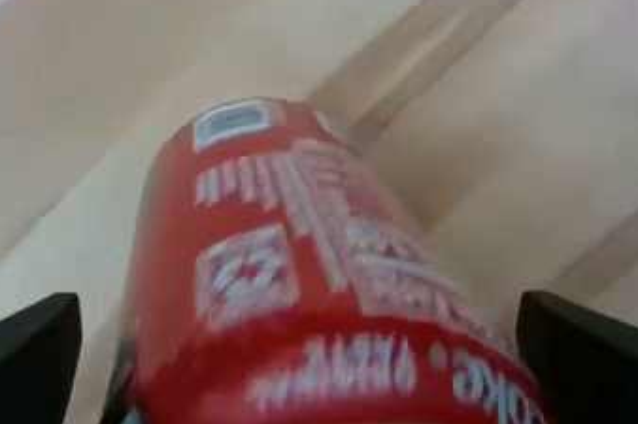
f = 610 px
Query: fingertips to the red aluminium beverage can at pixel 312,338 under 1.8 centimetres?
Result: No
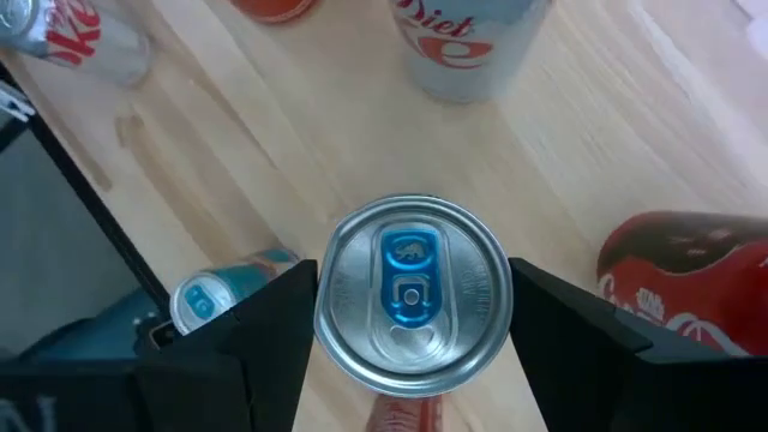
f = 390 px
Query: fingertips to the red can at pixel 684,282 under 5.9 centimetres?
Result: No
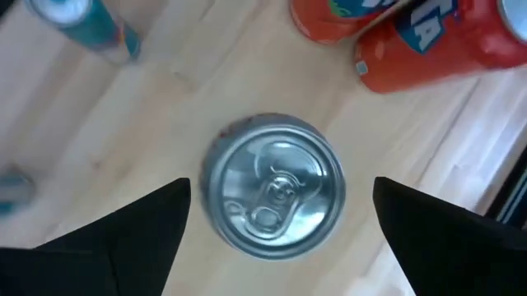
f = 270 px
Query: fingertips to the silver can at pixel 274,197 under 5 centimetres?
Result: No
